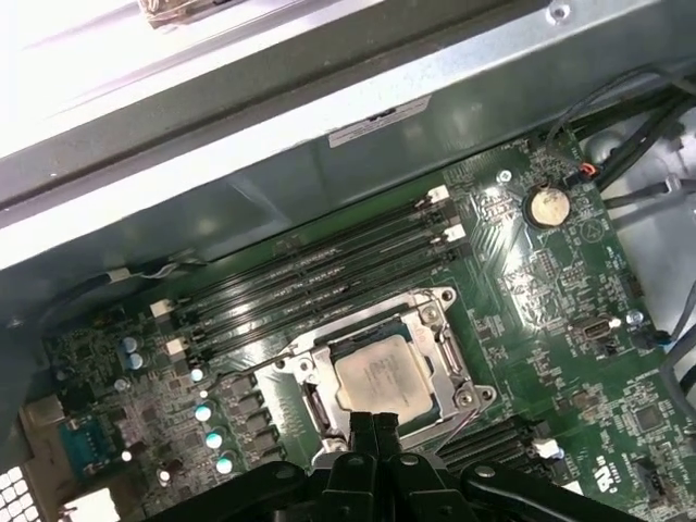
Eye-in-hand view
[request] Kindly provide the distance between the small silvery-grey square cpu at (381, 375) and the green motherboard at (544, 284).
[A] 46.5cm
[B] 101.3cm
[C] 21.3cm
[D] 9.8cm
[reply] D
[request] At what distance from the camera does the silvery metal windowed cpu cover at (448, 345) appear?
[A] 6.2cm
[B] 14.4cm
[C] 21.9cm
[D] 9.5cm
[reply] C
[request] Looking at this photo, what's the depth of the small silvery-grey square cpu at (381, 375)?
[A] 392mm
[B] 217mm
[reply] B
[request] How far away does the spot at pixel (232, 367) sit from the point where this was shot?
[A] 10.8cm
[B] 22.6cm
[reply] B
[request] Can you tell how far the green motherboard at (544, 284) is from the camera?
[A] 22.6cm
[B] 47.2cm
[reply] A
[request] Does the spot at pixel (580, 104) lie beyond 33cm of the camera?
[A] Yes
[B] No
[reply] B
